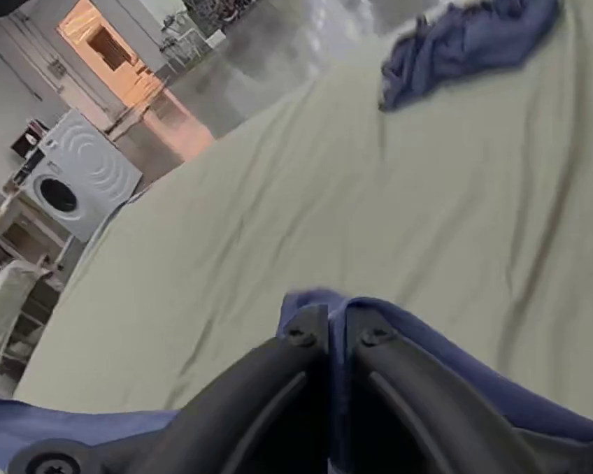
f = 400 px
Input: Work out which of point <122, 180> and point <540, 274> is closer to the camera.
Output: point <540, 274>
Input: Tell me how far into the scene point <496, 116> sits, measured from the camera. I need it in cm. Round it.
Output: 46 centimetres
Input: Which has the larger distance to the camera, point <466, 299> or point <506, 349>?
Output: point <466, 299>
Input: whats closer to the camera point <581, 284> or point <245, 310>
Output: point <581, 284>
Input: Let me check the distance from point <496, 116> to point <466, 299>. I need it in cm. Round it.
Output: 26 centimetres
